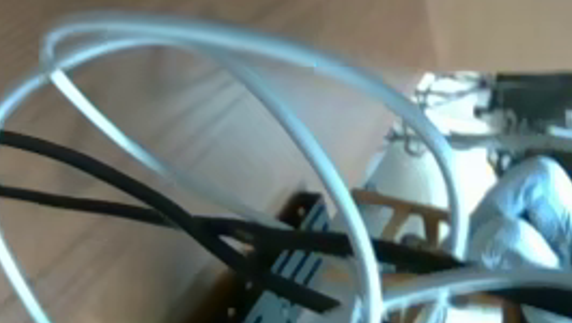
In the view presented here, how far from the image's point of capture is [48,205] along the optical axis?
0.382 m

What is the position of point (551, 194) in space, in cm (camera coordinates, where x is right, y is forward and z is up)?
(70.2, 200.4, -9.2)

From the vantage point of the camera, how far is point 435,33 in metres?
0.897

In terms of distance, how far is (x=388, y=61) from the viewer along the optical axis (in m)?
0.786

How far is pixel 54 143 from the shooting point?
0.384 meters

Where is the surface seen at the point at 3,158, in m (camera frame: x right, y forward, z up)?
(-0.150, 0.353, 0.002)

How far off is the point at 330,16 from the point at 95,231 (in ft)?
1.120

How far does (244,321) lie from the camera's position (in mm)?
524

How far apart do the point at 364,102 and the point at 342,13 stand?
10.2 centimetres

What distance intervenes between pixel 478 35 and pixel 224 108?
0.454 metres

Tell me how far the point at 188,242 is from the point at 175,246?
0.047ft

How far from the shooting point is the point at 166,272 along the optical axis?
1.574 ft

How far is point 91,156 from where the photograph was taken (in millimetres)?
411

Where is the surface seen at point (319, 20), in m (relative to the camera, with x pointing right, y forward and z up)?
(0.027, 0.647, 0.127)

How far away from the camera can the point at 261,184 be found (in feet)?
1.895

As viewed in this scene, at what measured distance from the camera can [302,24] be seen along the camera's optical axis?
62.0 centimetres
